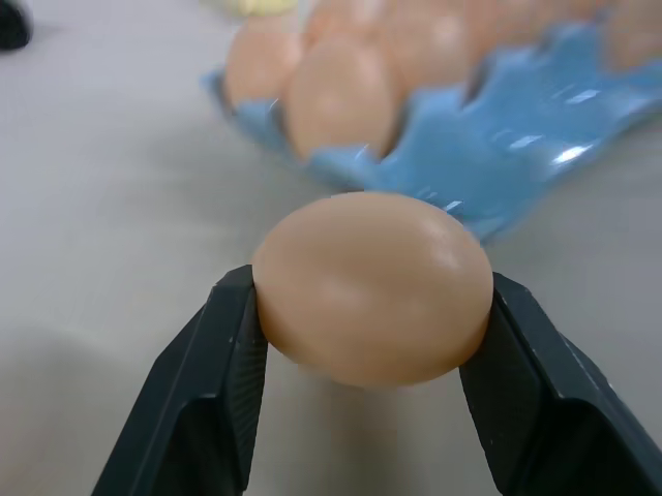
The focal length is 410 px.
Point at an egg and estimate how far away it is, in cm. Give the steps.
Pixel: (373, 283)
Edge pixels: (257, 289), (491, 289)
Size in pixels = 491 - 257 = 234 px
Physical size ≈ 4.5 cm
Depth = focal length * physical size / size in pixels = 410 * 4.5 / 234 = 7.9 cm
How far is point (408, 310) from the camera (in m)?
0.07
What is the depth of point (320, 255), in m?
0.08
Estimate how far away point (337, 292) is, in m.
0.07
